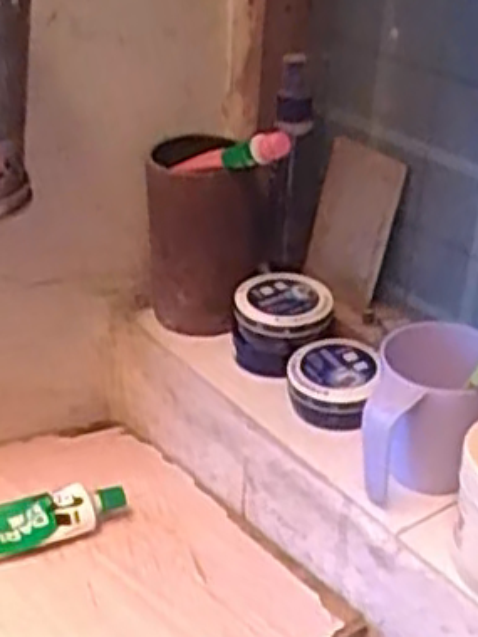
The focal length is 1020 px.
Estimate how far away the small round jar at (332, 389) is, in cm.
73.6
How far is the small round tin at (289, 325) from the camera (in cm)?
78.7
